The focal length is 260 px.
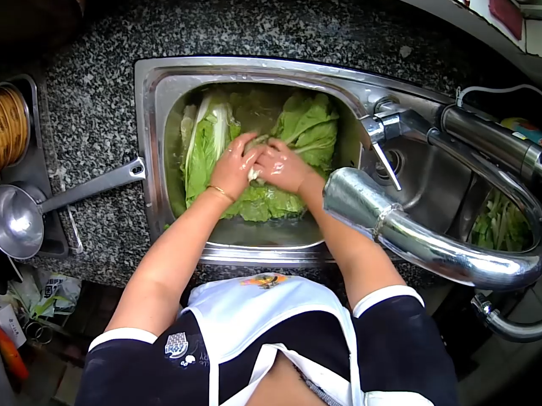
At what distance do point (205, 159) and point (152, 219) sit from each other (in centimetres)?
15.0

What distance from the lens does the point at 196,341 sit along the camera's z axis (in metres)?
0.214

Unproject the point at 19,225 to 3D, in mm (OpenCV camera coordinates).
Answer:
(-548, 58, 369)

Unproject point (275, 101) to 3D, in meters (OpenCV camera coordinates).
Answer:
(0.011, -0.190, 0.463)

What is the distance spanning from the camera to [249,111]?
47.4 cm

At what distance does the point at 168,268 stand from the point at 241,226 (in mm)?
251

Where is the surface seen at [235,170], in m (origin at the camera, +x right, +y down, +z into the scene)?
(-0.062, -0.056, 0.447)

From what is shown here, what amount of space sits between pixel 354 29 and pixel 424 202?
49.9cm

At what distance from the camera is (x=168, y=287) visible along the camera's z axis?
0.322 m

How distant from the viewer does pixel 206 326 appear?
0.234m

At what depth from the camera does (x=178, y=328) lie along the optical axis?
235 millimetres

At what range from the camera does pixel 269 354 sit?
22.5 cm

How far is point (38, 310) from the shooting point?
0.758m

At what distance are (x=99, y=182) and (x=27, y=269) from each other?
0.774m

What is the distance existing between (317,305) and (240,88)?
15.29 inches

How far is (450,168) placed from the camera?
54.9 centimetres

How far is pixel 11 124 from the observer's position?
23.5cm
